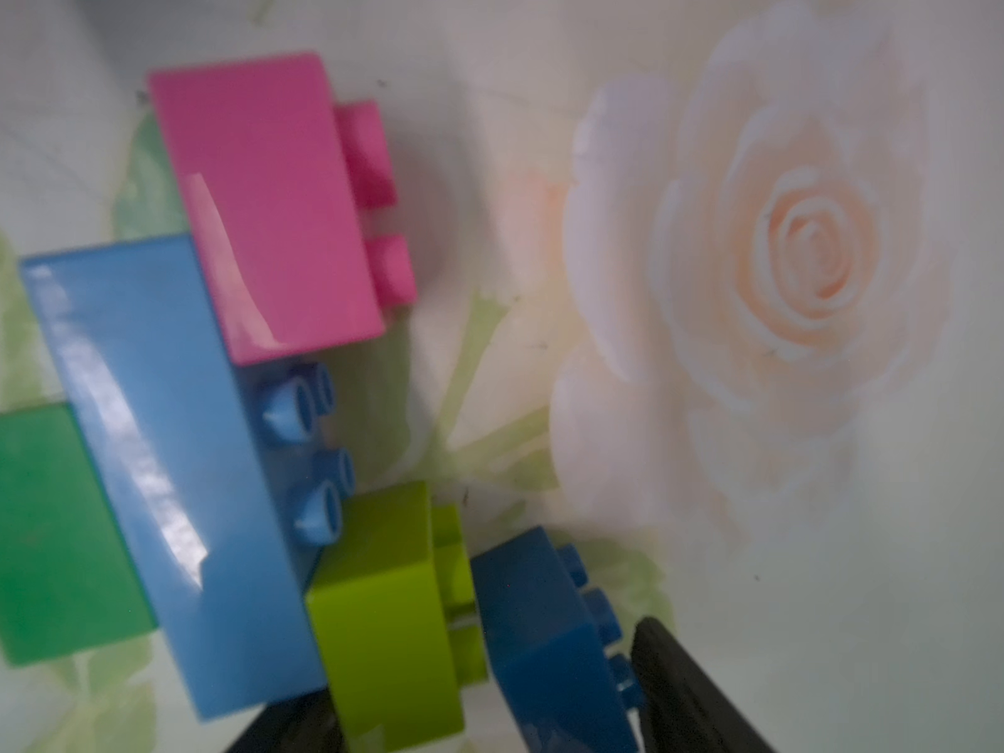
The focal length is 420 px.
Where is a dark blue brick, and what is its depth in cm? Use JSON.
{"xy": [551, 646], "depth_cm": 7.1}
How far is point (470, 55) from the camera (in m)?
0.082
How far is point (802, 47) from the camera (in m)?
0.093
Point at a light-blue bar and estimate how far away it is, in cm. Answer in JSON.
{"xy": [165, 457], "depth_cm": 5.9}
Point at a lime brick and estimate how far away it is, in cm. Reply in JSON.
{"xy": [388, 614], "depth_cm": 6.4}
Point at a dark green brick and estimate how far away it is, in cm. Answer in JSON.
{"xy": [24, 529], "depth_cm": 6.3}
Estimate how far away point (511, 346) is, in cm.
9.4
